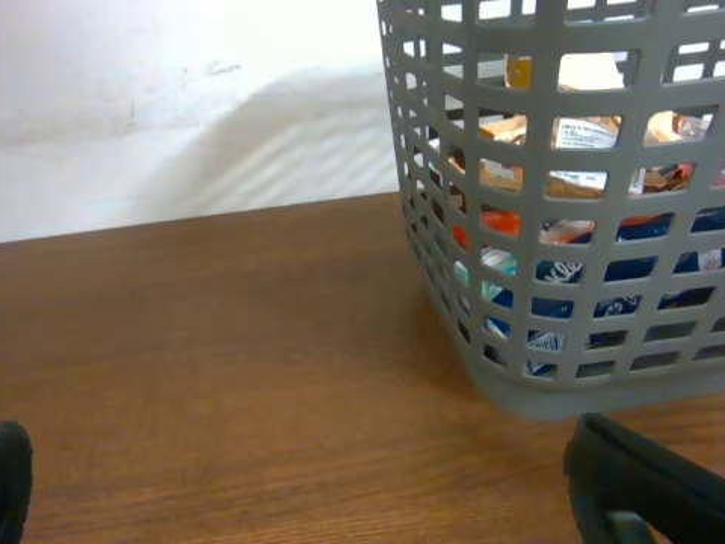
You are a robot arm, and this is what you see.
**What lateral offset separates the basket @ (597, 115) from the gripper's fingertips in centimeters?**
right 10.1

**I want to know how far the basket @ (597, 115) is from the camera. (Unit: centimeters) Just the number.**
17.8

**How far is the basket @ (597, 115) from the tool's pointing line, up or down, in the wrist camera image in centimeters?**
up 4.6

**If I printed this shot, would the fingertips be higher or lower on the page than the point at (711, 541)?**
higher

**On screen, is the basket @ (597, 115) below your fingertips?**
no

